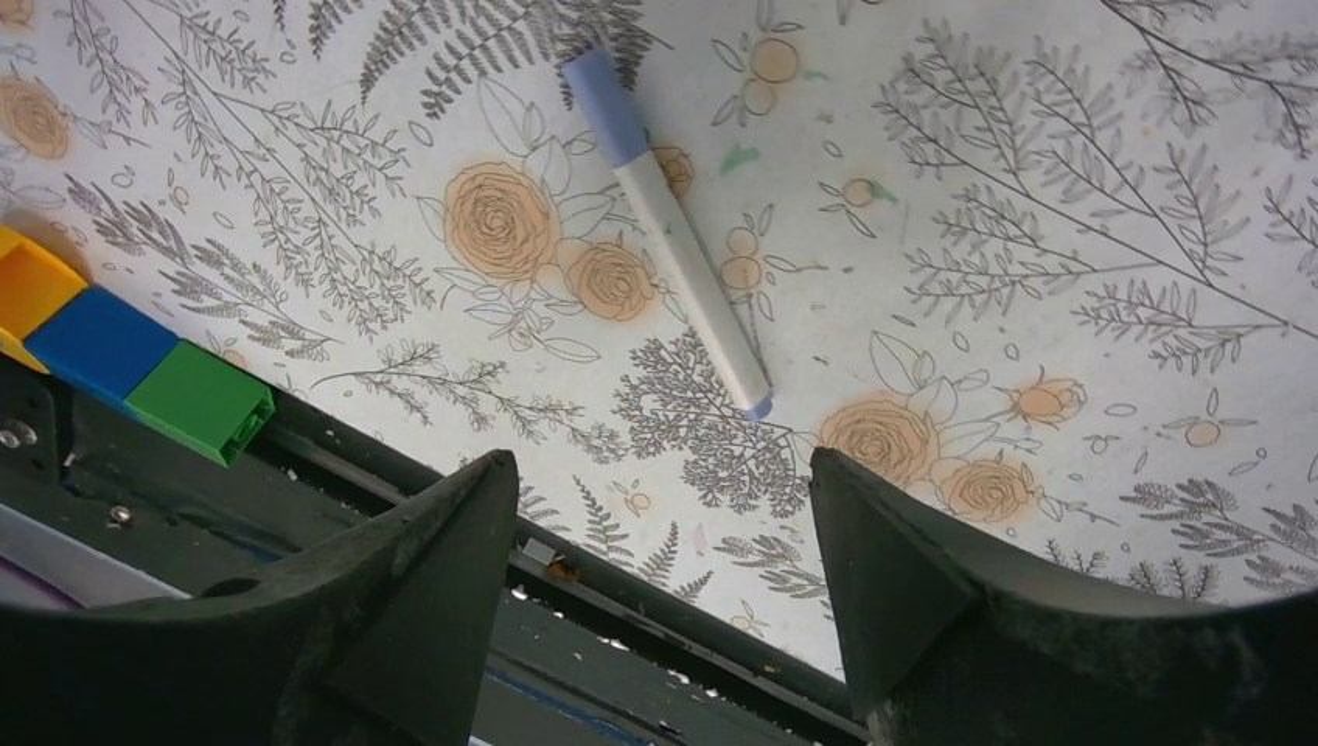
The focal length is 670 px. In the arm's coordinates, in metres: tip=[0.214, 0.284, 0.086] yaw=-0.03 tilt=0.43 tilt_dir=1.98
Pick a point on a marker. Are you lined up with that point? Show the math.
Marker: pixel (592, 78)
Going straight down, the gripper lands at: (709, 331)
Offset right in the image: about -0.033 m
Offset up in the image: about 0.074 m
Image right, in the arm's axes = (cos(yaw), sin(yaw)) = (cos(-0.03), sin(-0.03)) = (1.000, -0.030)
Image up, in the arm's axes = (-sin(yaw), cos(yaw)) = (0.030, 1.000)
Move = offset right * image right + offset up * image up = -0.033 * (1.000, -0.030) + 0.074 * (0.030, 1.000) = (-0.031, 0.075) m
Goal = tip + move = (0.214, 0.284) + (-0.031, 0.075) = (0.183, 0.359) m
Length of the move = sqrt((-0.031)^2 + 0.075^2) = 0.081 m
Lined up (within 0.02 m)? 0.081 >= 0.02, so no
